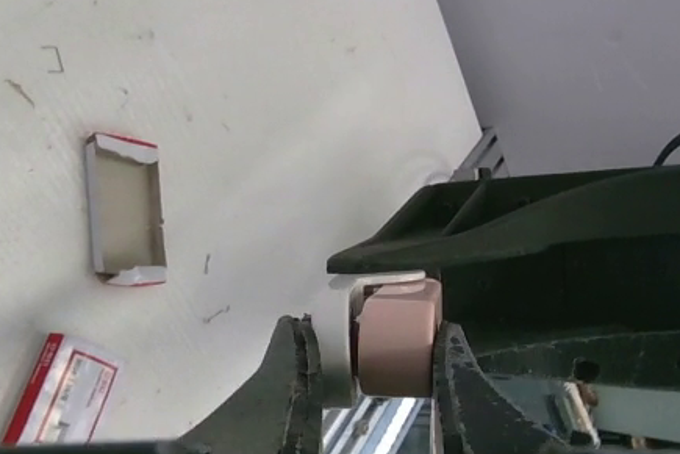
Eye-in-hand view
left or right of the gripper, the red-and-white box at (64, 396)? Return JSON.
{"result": "left"}
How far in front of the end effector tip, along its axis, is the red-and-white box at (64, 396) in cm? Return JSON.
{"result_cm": 4.3}
